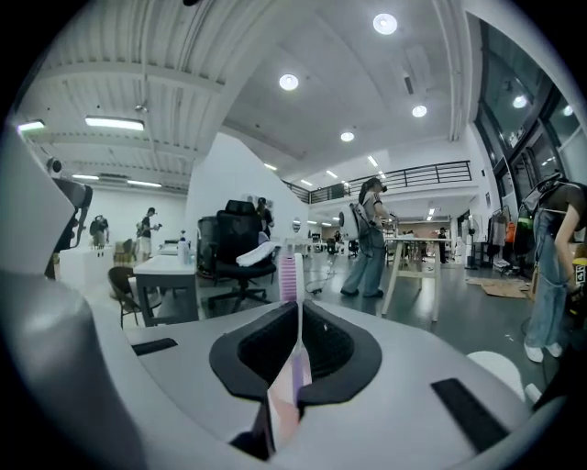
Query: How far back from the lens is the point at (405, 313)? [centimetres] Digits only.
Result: 102.8
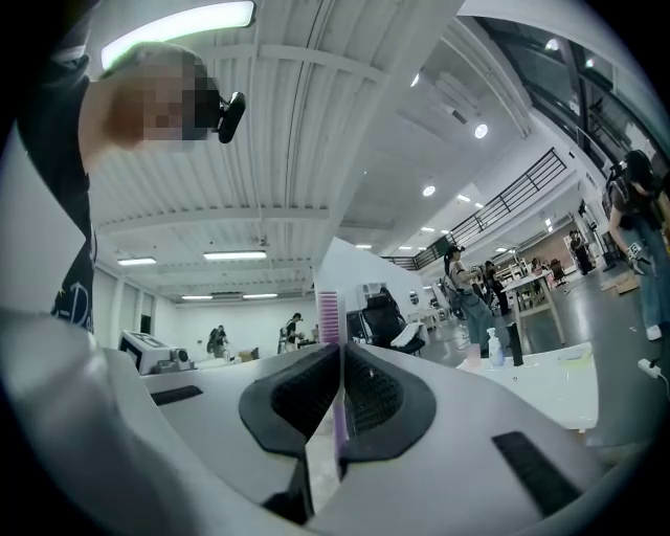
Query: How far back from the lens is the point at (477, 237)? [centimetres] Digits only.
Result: 465.7
